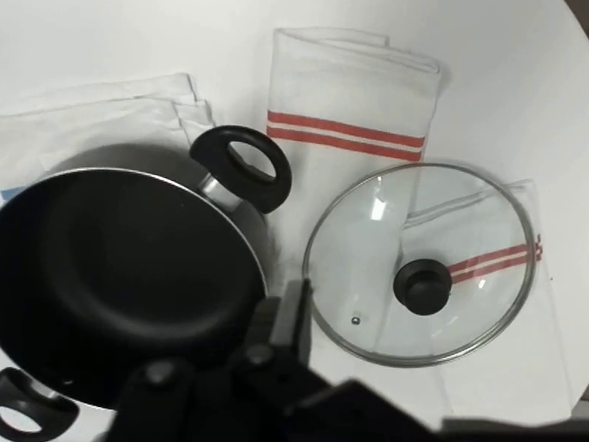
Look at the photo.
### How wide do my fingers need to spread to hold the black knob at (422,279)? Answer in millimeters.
56 mm

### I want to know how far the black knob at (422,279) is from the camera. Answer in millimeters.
541 mm

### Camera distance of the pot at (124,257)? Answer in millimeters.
557 mm

